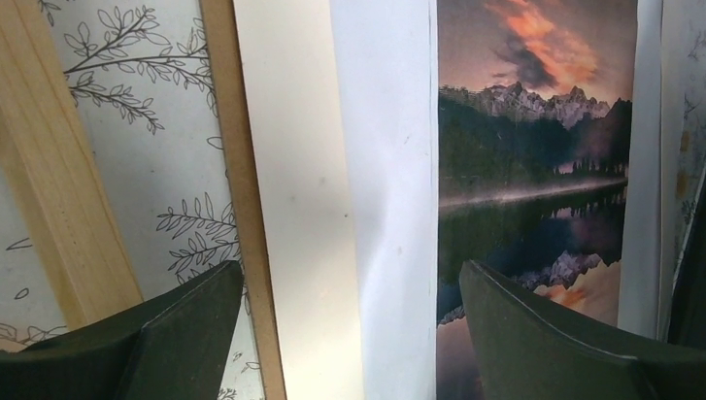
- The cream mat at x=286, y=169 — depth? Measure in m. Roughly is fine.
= 0.16
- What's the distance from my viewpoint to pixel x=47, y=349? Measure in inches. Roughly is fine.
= 3
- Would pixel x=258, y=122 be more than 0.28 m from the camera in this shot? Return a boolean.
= False
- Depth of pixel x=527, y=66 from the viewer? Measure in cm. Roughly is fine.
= 23
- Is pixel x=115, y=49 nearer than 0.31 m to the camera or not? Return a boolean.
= True
